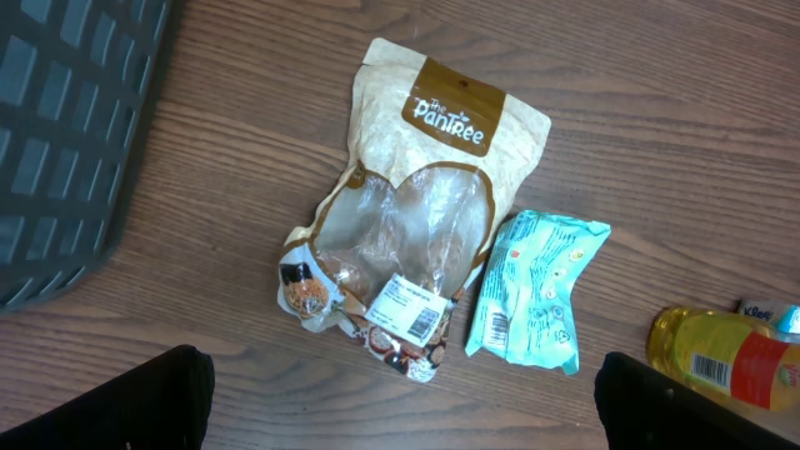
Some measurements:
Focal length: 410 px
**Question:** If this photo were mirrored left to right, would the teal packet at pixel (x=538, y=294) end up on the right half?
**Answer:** no

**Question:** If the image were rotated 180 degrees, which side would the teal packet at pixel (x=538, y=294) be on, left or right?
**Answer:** left

